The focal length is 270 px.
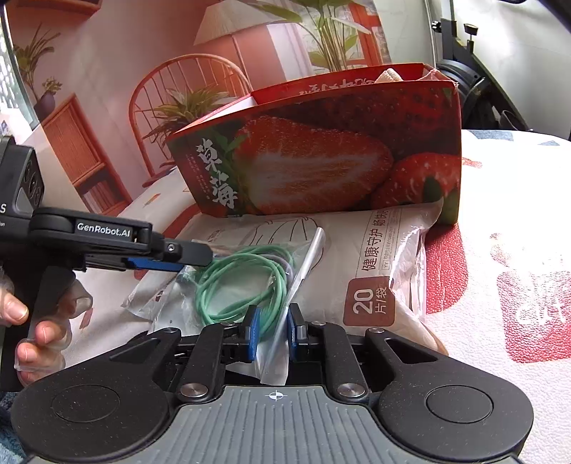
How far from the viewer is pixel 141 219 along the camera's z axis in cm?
47.4

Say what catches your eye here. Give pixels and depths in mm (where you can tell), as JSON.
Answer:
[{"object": "cartoon-print cloth", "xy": [500, 250], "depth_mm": 163}, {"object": "open red strawberry box", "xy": [321, 160], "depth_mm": 223}, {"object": "printed backdrop", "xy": [106, 89], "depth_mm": 624}, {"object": "clear plastic bag", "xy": [242, 278]}, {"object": "white face-mask pack", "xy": [367, 243], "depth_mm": 173}]

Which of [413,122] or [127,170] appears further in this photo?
[127,170]

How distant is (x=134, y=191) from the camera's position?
2.816 feet

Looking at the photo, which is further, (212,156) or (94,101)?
(94,101)

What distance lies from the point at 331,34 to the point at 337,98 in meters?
0.732

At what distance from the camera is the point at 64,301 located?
153mm

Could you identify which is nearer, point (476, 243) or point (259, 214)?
point (476, 243)

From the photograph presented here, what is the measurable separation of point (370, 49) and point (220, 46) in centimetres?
49.0

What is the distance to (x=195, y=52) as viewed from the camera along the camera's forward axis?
2.038ft

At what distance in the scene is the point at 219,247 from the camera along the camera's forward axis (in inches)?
9.56

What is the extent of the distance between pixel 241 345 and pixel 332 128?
0.180 m

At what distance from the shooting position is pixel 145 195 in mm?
587

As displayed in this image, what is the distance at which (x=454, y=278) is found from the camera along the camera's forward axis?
0.167 meters

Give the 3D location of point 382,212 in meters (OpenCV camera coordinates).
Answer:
(0.091, -0.031, 0.208)

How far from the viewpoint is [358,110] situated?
17.7 centimetres

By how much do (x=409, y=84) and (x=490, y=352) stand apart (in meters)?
0.188

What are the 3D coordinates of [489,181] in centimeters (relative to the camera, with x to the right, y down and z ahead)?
(25.5, -8.0, 22.9)
